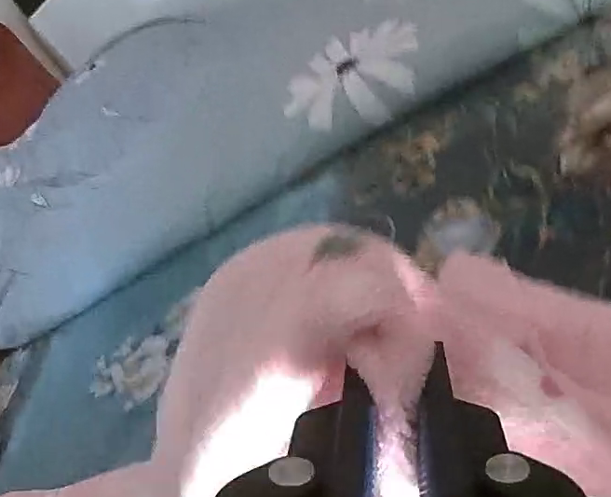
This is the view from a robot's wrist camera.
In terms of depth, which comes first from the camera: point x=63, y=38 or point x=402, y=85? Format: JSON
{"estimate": "point x=402, y=85"}
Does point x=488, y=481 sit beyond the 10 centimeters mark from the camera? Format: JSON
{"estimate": false}
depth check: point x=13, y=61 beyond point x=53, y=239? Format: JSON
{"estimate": true}
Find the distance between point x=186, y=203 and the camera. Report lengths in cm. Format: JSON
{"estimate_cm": 71.3}
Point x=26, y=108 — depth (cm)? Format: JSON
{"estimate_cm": 163.4}
